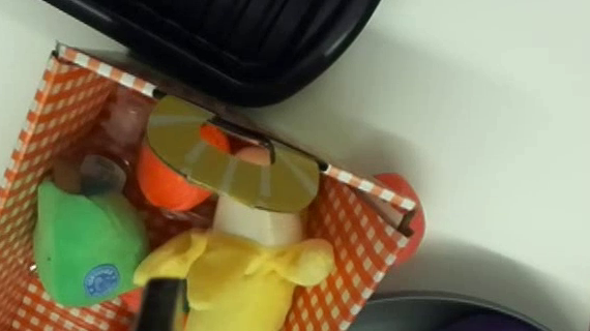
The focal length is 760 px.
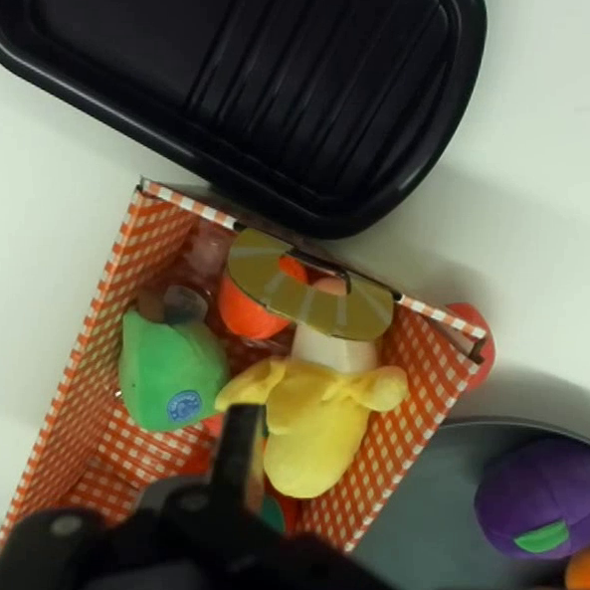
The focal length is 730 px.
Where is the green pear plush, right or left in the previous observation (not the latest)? Left
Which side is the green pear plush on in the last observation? Left
